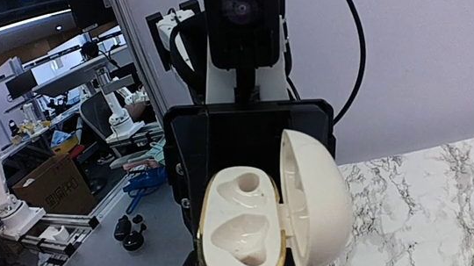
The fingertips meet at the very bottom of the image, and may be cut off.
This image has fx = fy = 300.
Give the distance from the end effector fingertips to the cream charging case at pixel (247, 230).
0.026m.

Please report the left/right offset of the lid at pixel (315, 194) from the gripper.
Right: 0.018m.

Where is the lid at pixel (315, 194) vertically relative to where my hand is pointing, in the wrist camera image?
Up: 0.037m.

